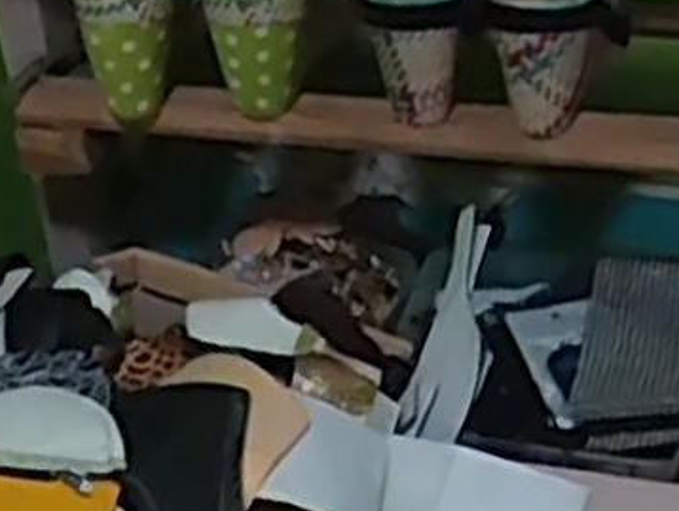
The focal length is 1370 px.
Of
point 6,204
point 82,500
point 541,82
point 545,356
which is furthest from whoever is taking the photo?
point 6,204

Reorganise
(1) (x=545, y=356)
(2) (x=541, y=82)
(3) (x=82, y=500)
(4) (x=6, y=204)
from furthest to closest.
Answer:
(4) (x=6, y=204), (1) (x=545, y=356), (2) (x=541, y=82), (3) (x=82, y=500)

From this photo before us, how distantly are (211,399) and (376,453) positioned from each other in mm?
73

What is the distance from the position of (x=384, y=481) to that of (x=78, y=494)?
126mm

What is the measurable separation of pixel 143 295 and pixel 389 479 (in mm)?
225

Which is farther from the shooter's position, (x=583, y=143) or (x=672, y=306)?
(x=672, y=306)

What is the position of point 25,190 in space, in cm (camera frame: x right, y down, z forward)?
(-23.9, -4.9, 102.5)

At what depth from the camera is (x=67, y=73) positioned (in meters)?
0.94

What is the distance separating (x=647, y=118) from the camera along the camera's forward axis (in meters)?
0.81

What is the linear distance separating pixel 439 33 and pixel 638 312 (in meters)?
0.29

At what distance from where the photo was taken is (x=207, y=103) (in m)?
0.86

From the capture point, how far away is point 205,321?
66.9 cm

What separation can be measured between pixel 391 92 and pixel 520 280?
0.808 feet

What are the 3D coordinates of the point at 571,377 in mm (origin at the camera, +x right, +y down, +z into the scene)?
(152, 79, 915)

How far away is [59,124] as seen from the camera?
90.1 cm

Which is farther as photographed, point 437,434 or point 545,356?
point 545,356

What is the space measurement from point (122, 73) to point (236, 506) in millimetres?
374

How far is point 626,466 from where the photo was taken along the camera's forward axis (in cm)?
88.4

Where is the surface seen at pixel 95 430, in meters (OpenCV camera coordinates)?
(-0.105, 0.075, 0.584)

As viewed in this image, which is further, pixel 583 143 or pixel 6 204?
pixel 6 204

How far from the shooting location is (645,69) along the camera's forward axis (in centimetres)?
92.6

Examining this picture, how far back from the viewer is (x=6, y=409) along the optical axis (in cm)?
60.8

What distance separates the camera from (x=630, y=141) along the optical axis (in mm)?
816
